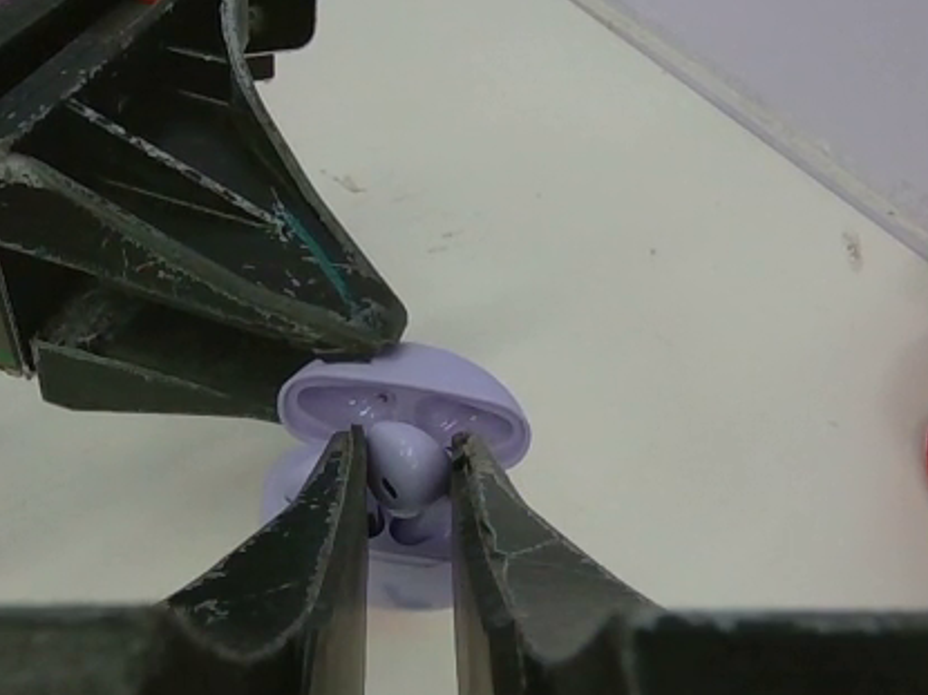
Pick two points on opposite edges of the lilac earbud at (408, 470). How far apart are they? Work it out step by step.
True span ≈ 1.6 cm
Opposite edges: (408, 425), (408, 517)
Span in the image = 517 − 425 = 92 px
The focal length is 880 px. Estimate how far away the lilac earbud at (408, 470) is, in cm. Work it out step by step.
Depth = focal length × true span ÷ span in the image = 880 × 1.6 ÷ 92 = 15.3 cm
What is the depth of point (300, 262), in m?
0.17
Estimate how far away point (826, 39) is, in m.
0.51
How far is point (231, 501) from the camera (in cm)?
34.6
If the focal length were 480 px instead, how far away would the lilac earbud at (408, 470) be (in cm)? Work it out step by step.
Depth = focal length × true span ÷ span in the image = 480 × 1.6 ÷ 92 = 8.3 cm
